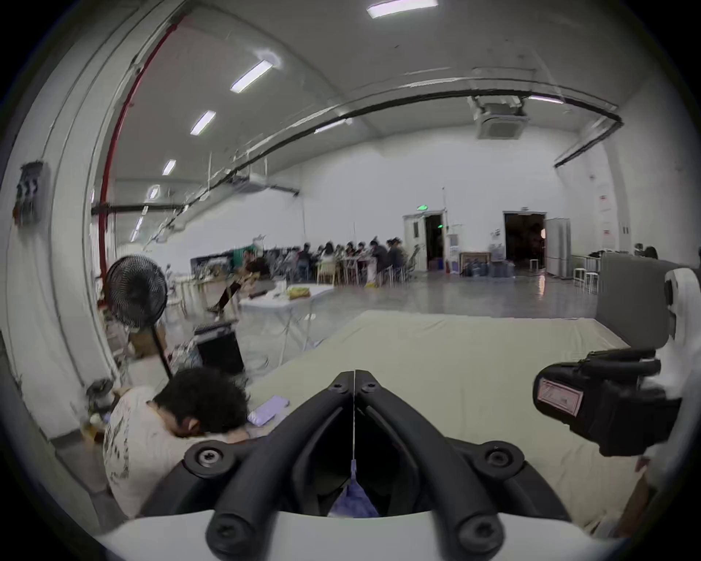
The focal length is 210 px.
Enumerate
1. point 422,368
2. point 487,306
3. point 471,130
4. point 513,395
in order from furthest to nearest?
point 471,130, point 487,306, point 422,368, point 513,395

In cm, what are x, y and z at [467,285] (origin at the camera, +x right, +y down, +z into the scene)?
(295.2, 9.9, 472.2)

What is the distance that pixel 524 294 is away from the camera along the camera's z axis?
3.454 m

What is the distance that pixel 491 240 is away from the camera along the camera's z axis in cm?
567.3

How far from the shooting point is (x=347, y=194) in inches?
309.38

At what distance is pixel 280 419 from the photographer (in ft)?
1.861

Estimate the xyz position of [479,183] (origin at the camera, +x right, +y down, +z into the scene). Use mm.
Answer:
(4205, -3180, 5476)

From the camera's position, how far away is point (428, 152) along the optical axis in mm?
6030

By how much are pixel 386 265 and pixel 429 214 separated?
294.6 centimetres

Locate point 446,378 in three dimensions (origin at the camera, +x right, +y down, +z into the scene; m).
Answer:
(0.393, 0.399, 0.738)

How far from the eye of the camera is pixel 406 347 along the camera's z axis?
1038 mm

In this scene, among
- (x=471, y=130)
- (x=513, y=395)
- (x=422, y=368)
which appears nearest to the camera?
(x=513, y=395)

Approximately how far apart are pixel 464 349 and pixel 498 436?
0.574 meters

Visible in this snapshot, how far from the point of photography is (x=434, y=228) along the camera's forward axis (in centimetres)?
657.5

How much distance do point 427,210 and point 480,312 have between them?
15.839ft

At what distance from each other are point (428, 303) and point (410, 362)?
2786mm

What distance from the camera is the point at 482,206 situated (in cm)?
560.1

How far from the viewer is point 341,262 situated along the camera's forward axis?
231.13 inches

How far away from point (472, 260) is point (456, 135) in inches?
172.44

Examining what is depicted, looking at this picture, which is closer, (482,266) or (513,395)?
(513,395)

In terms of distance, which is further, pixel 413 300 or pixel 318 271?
pixel 318 271

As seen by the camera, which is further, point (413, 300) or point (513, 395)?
point (413, 300)

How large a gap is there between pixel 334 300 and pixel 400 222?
4440mm
